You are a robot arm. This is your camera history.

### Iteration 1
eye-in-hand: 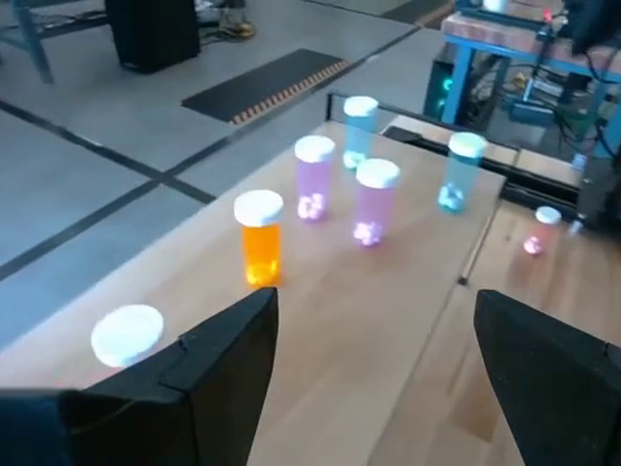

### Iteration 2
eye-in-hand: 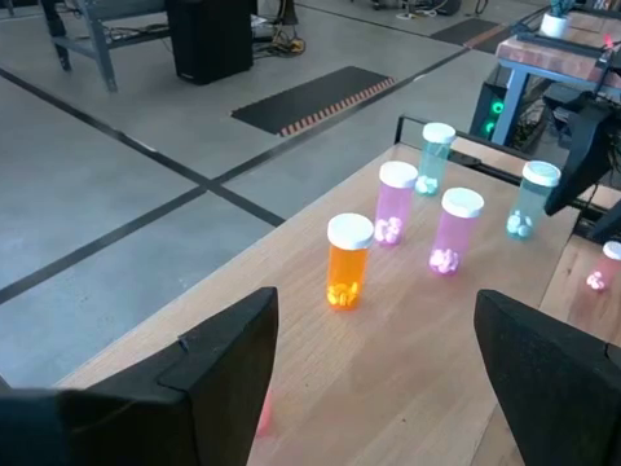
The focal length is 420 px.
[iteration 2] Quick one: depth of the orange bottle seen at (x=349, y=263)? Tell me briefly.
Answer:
Around 0.8 feet.
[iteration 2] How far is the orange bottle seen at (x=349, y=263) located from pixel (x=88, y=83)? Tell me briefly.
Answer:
~10.9 feet
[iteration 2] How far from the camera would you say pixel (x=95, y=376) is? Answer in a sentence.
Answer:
The depth is 0.8 feet.
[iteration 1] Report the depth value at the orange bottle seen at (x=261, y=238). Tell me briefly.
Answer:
Somewhere near 0.8 feet.
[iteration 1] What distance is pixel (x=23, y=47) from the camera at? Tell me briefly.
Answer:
Maybe 8.9 feet.
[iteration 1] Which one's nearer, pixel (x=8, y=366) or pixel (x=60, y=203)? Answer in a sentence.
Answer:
Pretty sure it's pixel (x=8, y=366).
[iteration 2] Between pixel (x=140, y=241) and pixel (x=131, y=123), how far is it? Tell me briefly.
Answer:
Roughly 3.7 feet in a straight line.
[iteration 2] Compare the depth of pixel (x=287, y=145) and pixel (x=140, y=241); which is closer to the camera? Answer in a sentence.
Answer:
Pretty sure it's pixel (x=140, y=241).
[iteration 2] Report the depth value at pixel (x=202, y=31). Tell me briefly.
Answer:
Somewhere near 9.4 feet.
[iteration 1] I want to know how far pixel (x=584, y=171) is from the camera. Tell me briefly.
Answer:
Roughly 2.1 feet from the viewpoint.
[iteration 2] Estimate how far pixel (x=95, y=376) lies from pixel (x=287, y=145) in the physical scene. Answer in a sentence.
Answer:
The distance is about 7.5 feet.
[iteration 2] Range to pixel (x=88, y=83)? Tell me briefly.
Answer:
Roughly 9.8 feet.
